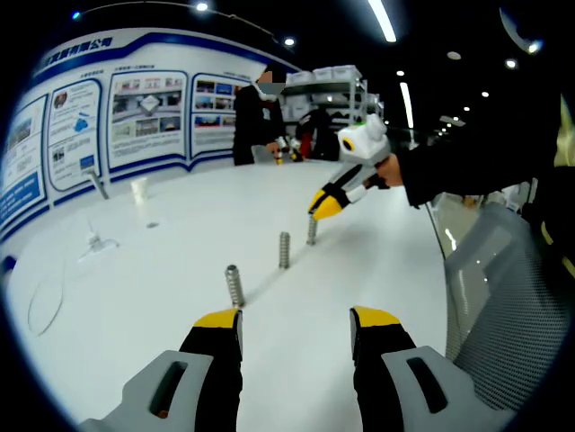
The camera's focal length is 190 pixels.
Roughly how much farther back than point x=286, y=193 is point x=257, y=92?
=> Estimated 556 mm.
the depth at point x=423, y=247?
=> It's 334 mm away.
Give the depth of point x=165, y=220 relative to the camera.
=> The depth is 414 mm.
